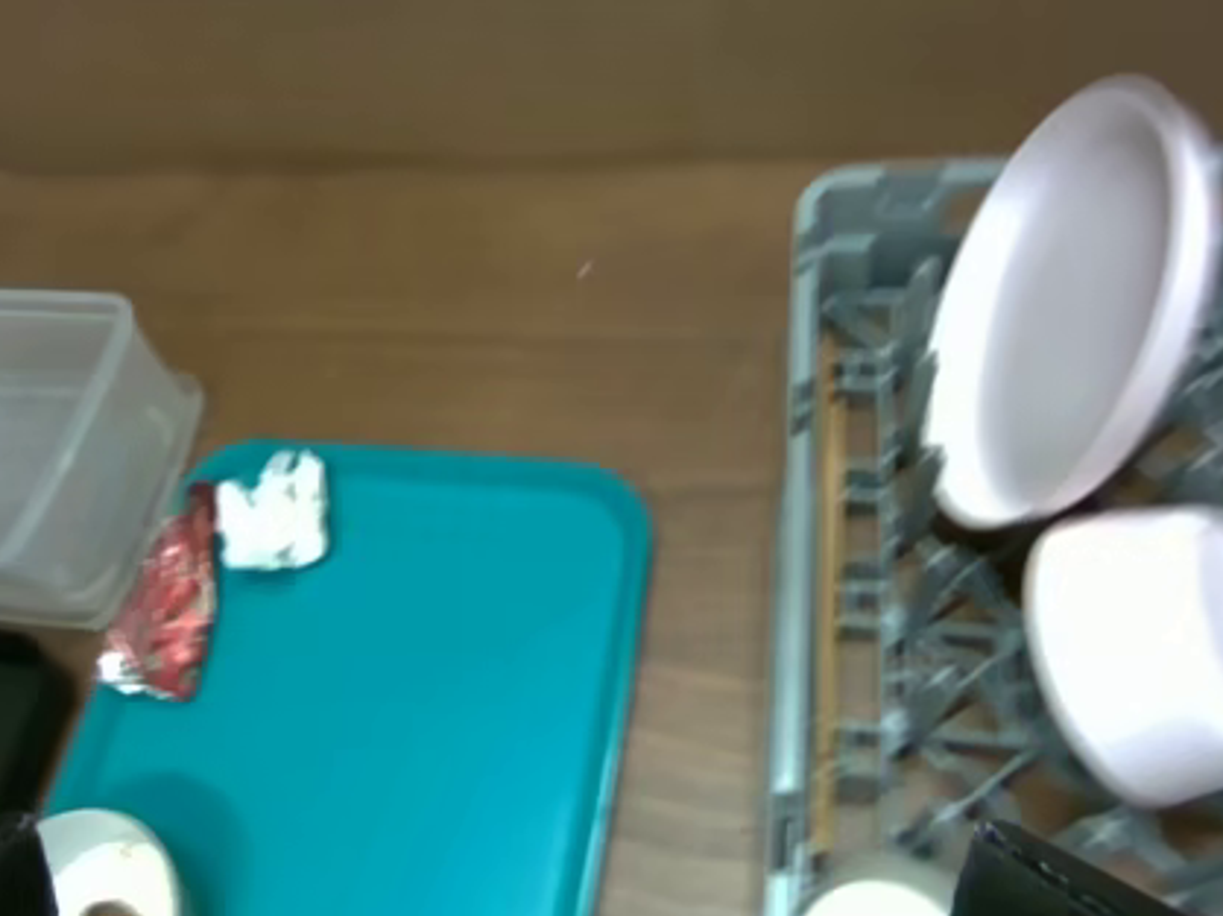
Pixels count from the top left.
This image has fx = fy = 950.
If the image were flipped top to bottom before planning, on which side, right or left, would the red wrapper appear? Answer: Left.
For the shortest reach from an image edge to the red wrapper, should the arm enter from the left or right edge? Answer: Left.
